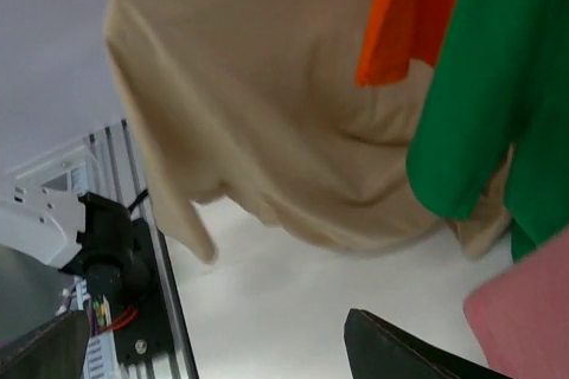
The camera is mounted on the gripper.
[request] Ignoring left-right and up-down, how far ahead of the fingers along the gripper's pointing direction is the orange t-shirt near [413, 2] (metres)? Use a full sentence.
[reply] The approach-axis offset between the TCP and the orange t-shirt near [413, 2] is 0.237 meters.
[request] How big is the sideways gap from the hand to the orange t-shirt near [413, 2], and which way (metres)? Use a full sentence.
[reply] Relative to the jaws, the side-to-side position of the orange t-shirt near [413, 2] is 0.128 meters right.
